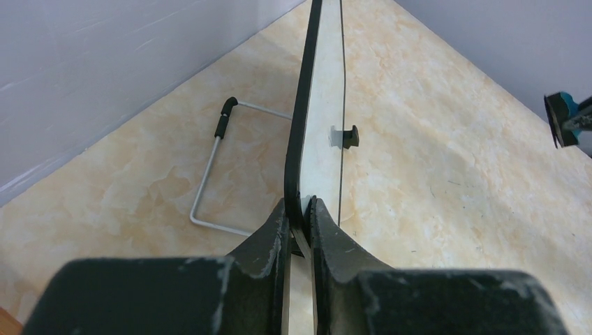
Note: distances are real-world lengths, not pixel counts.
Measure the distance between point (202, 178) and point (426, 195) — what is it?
0.970 ft

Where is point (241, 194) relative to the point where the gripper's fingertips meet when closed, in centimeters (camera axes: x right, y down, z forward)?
(-6.2, 0.9, 16.4)

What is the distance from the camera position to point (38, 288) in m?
0.220

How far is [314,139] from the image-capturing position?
0.147 m

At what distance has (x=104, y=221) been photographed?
255 millimetres

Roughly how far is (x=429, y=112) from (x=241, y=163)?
0.348 metres

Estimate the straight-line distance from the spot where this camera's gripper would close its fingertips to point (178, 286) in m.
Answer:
0.118

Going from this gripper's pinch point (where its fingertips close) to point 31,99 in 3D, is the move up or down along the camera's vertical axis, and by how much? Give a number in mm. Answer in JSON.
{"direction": "up", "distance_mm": 67}

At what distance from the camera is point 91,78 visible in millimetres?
243

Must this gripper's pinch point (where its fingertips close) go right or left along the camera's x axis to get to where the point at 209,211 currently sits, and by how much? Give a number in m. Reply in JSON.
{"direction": "left", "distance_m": 0.089}

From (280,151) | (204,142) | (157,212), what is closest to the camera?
(157,212)

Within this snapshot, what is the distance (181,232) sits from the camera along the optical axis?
275 mm

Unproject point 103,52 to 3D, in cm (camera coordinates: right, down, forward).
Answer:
(-15.7, -9.2, 23.8)

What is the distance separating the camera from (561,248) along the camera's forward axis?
1.568ft

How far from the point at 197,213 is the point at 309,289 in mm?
131

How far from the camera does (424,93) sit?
0.532 meters

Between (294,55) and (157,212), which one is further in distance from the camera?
(294,55)

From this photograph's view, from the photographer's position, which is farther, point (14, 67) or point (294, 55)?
point (294, 55)

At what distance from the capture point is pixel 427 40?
0.631 meters

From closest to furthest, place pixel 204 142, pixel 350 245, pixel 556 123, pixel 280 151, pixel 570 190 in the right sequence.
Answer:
1. pixel 350 245
2. pixel 204 142
3. pixel 280 151
4. pixel 556 123
5. pixel 570 190

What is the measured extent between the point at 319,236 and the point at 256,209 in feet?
0.731

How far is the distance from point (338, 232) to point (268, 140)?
0.875ft

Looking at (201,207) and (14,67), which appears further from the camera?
(201,207)

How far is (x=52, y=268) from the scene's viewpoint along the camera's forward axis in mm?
228

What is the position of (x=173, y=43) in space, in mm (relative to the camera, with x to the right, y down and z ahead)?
(-128, -124, 300)

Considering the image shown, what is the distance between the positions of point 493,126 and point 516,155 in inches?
2.58

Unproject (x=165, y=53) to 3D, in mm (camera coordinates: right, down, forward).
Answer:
(-135, -114, 298)
